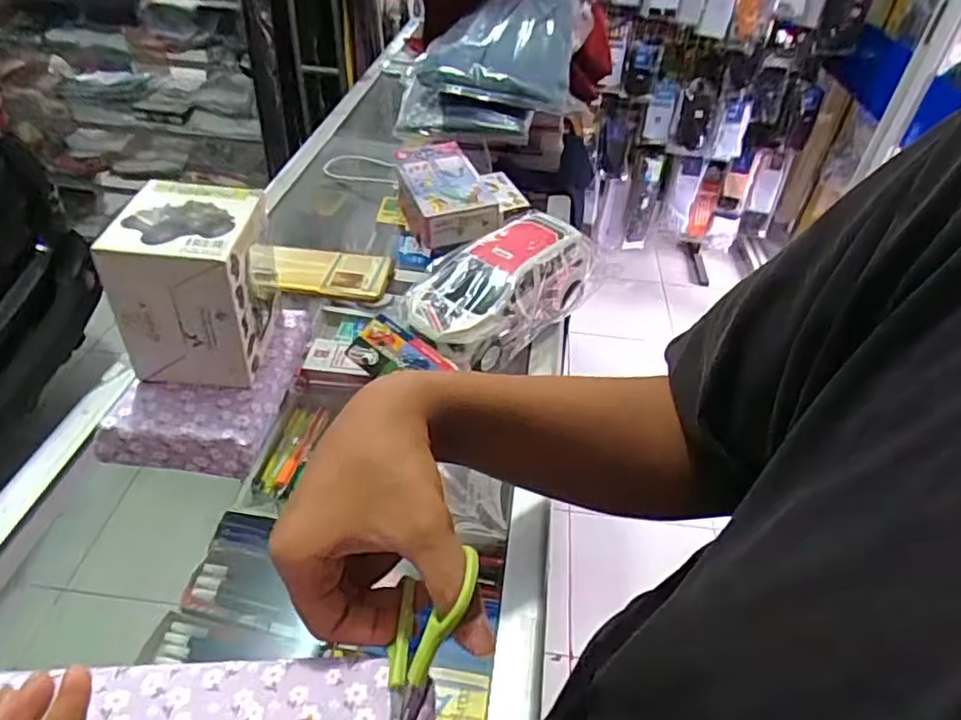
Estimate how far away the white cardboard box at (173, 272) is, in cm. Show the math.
Edge pixels: (187, 183), (187, 384)
True span ~ 14.5 cm
Span in pixels = 384 - 183 = 201 px
Focal length ~ 630 px
Depth = focal length * true span / span in pixels = 630 * 14.5 / 201 = 45.4 cm
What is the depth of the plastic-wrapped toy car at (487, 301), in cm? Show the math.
Edge pixels: (437, 348), (569, 225)
True span ~ 16.6 cm
Span in pixels = sqrt((569 - 437)**2 + (348 - 225)**2) = 180 px
Depth = focal length * true span / span in pixels = 630 * 16.6 / 180 = 58.1 cm
